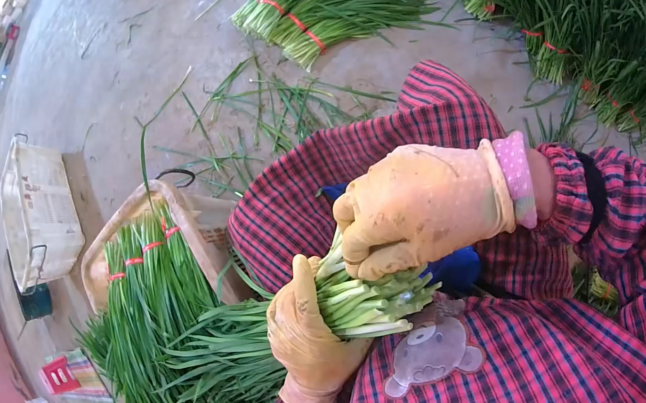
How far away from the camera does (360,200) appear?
188 millimetres

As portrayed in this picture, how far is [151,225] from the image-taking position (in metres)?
0.534

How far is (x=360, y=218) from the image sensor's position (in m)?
0.186

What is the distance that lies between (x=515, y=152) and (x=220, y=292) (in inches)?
18.37

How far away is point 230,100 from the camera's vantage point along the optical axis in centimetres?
84.8

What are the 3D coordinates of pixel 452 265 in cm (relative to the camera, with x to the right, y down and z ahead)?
(14.3, 7.4, 29.6)

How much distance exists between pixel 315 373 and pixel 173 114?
974mm

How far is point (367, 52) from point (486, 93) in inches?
14.31

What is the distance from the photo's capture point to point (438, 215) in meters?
0.162

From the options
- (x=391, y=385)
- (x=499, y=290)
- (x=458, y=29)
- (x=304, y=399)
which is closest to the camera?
(x=391, y=385)

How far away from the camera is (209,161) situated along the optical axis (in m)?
0.857

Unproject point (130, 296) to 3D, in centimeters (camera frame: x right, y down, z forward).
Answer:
(-41.0, 20.5, 49.2)

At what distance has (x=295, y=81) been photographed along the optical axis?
0.799 m

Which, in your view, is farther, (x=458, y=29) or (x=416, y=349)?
(x=458, y=29)

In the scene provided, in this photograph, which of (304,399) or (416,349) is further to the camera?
(304,399)

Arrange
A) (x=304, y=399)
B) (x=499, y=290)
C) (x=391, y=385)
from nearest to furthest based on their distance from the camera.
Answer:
(x=391, y=385) → (x=304, y=399) → (x=499, y=290)

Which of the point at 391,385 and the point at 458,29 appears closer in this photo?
the point at 391,385

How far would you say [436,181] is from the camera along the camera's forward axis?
0.165m

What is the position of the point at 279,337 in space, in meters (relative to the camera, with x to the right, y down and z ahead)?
(-0.043, 0.131, 0.256)

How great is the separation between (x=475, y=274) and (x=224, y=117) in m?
0.818

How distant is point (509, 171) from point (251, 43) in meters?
0.919

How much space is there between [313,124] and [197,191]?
427 millimetres

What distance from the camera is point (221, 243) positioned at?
571 mm
